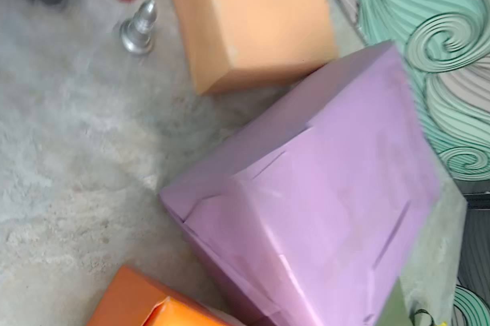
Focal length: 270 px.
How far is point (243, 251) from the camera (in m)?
0.184
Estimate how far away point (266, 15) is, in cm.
26.2
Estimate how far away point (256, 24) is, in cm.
25.4
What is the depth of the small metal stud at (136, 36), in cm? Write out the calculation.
Actual size ≈ 4.0 cm
Opposite edges: (134, 54), (140, 5)
Size in pixels = √((140 − 134)² + (54 − 5)²) = 49 px
Depth = focal length × actual size / size in pixels = 270 × 4.0 / 49 = 22.0 cm
